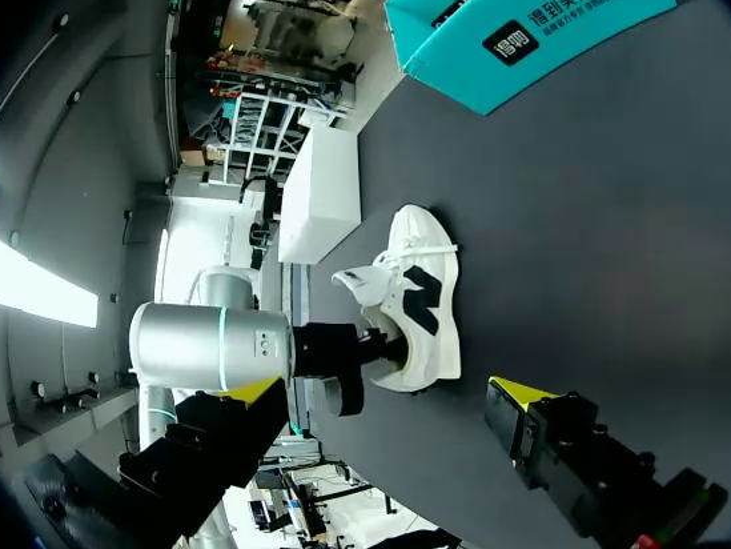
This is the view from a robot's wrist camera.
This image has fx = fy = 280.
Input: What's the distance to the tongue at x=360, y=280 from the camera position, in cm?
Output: Roughly 37.8 cm from the viewpoint.
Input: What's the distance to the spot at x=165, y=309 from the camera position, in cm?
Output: Roughly 24.5 cm from the viewpoint.
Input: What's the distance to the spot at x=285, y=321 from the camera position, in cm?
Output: Roughly 30.1 cm from the viewpoint.
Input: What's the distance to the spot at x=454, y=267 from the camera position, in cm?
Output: Roughly 39.0 cm from the viewpoint.
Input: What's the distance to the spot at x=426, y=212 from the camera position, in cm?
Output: Roughly 43.0 cm from the viewpoint.
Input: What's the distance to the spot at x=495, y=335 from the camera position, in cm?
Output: Roughly 32.7 cm from the viewpoint.
